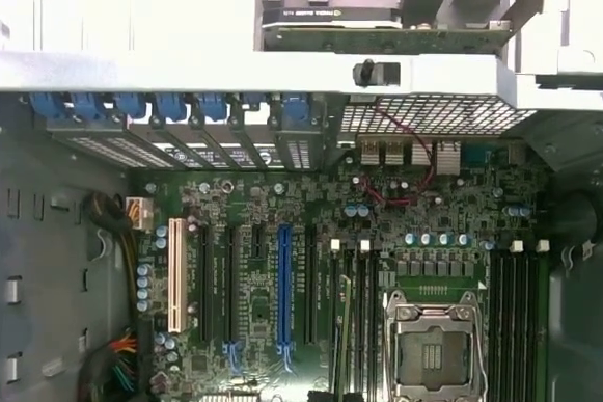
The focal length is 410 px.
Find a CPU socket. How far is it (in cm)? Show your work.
Position in the image: (434, 357)
Edges: (383, 355), (482, 355)
Apparent size = 482 − 383 = 99 px
Actual size ≈ 7.7 cm
Depth = focal length × actual size ÷ apparent size = 410 × 7.7 ÷ 99 = 31.9 cm
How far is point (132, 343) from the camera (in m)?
0.293
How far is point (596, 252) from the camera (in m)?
0.269
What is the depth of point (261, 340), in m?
0.320
